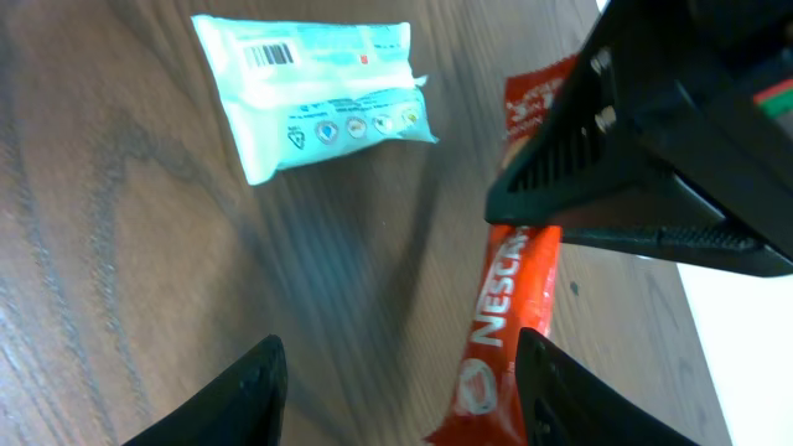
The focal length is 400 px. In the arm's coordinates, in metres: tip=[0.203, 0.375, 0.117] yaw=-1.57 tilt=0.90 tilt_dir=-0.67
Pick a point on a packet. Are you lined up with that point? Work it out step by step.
Packet: pixel (317, 86)
Where the gripper would land if lowered vertically: (232, 341)
Error right in the picture ≈ 0.025 m
Error up in the picture ≈ 0.132 m
Picture right, in the arm's axes = (cos(yaw), sin(yaw)) = (cos(-1.57), sin(-1.57)) = (0.001, -1.000)
Picture up, in the arm's axes = (-sin(yaw), cos(yaw)) = (1.000, 0.001)
Move = error right · picture right + error up · picture up = 0.025 · (0.001, -1.000) + 0.132 · (1.000, 0.001) = (0.132, -0.025) m
New position = tip + move = (0.203, 0.375) + (0.132, -0.025) = (0.335, 0.350) m
Distance to move = √(0.132² + (-0.025)²) = 0.134 m
Lined up (within 0.02 m)? 0.134 ≥ 0.02, so no
